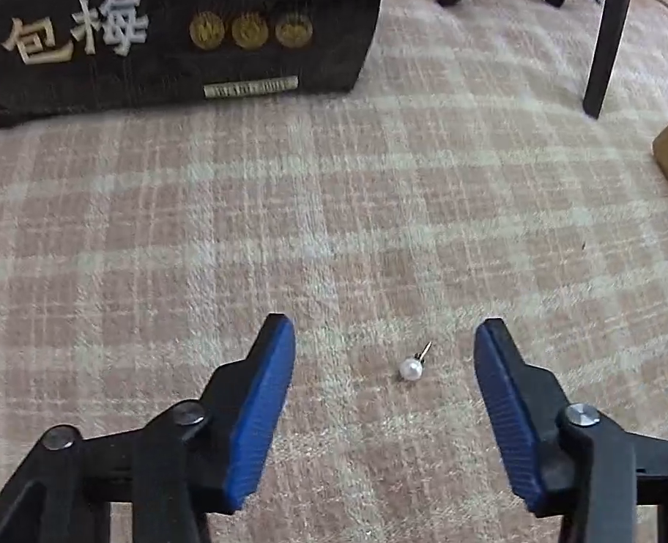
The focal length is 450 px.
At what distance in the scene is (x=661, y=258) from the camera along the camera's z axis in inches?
8.21

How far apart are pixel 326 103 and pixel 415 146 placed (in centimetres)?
5.1

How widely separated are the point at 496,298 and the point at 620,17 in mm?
198

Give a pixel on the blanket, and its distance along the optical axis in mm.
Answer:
(158, 278), 175 mm

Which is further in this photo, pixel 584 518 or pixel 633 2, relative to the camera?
pixel 633 2

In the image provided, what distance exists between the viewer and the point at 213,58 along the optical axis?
185 millimetres

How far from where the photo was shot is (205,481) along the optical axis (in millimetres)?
69

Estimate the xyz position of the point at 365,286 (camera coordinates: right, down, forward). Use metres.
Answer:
(0.013, 0.006, 0.186)

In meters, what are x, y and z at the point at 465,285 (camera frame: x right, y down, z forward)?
(0.057, 0.007, 0.190)

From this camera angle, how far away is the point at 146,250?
0.179m

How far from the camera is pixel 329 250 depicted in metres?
0.190

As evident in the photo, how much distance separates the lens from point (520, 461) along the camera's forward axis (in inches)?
2.98

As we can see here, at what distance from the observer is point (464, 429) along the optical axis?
0.546 ft

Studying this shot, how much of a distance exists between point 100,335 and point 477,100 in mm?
227

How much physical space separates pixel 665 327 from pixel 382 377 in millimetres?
156

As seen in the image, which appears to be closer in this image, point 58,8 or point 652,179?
point 58,8

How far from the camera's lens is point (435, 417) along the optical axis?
16.8 centimetres

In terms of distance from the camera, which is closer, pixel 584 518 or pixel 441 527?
pixel 584 518

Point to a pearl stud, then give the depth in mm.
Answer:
(412, 368), 172 mm
